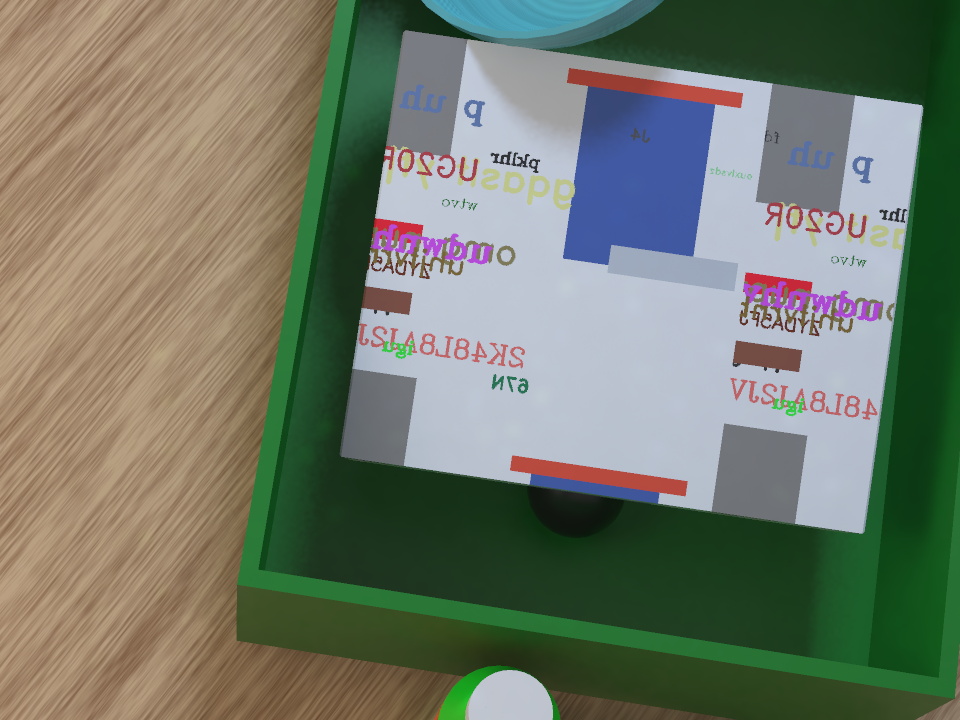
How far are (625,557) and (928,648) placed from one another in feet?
0.484

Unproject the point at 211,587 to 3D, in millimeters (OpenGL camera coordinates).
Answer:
(-107, -91, -1029)

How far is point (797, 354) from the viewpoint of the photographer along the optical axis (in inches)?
37.70

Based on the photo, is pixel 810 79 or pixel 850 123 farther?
pixel 810 79

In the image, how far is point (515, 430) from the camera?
3.139ft

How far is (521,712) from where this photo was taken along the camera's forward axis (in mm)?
905

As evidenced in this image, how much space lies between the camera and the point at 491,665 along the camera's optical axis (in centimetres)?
99.4

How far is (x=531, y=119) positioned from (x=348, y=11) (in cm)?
8.1

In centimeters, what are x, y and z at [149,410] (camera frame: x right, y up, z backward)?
(-13.5, -2.1, -104.6)

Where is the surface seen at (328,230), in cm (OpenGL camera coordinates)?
(-6.3, 5.4, -107.1)

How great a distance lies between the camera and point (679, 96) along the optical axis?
3.161 feet

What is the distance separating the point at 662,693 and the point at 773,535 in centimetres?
9.3

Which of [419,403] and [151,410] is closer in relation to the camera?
[419,403]

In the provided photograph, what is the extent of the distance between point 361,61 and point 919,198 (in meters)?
0.244

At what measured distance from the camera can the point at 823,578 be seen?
3.445 feet

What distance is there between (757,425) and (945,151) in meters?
0.172

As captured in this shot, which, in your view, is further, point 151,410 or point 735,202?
point 151,410

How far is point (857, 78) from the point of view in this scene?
43.76 inches

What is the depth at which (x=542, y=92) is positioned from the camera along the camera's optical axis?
964 mm

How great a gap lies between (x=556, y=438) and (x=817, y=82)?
0.244m

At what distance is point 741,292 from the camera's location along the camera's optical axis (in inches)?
37.76
